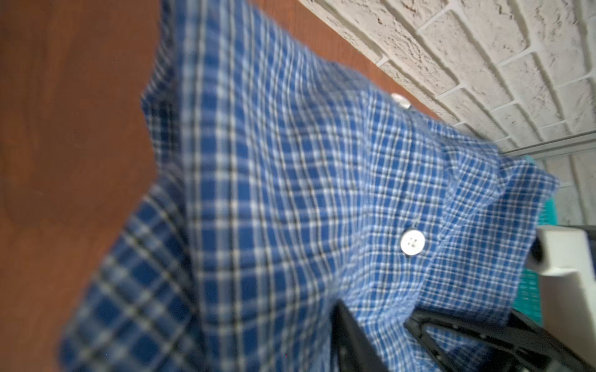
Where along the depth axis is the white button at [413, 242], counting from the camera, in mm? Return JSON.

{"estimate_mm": 118}

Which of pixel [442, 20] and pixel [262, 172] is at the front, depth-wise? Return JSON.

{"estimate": "pixel [262, 172]"}

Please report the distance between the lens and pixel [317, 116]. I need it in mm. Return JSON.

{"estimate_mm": 81}

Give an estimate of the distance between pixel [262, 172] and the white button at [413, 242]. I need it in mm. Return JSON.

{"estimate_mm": 99}

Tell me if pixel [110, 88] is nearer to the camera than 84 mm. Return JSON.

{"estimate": false}

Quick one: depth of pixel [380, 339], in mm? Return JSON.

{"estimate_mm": 116}

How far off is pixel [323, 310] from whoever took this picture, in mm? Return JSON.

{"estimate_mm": 77}

